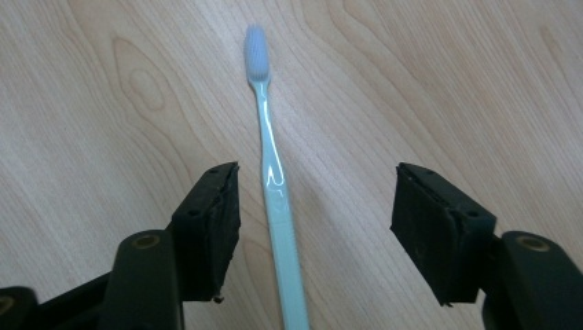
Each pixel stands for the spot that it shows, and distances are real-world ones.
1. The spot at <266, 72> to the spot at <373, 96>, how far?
about 6.3 centimetres
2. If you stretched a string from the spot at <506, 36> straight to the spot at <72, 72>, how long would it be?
about 25.1 centimetres
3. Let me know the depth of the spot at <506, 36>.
about 18.5 centimetres
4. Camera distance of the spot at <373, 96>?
about 17.1 centimetres
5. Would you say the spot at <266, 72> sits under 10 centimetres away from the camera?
no
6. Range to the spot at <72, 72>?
about 15.2 centimetres
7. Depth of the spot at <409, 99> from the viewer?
about 17.4 centimetres
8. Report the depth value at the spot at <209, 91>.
about 16.0 centimetres
